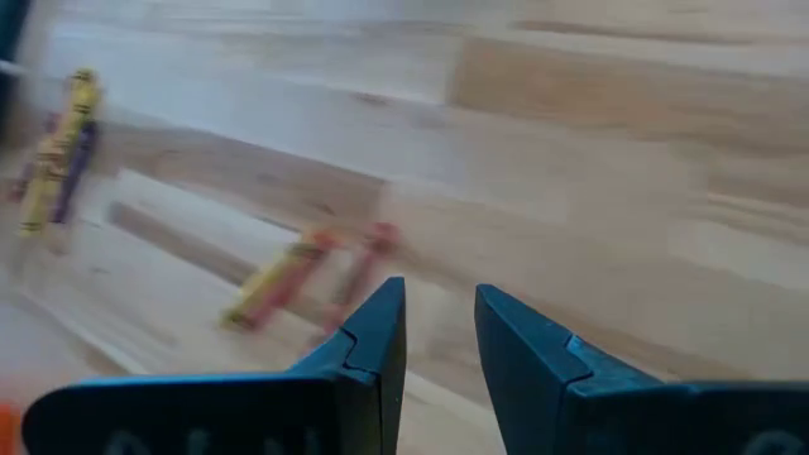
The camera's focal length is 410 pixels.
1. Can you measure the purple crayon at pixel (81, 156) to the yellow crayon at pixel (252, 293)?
23.0 cm
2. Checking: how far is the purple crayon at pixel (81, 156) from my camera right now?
34.0 cm
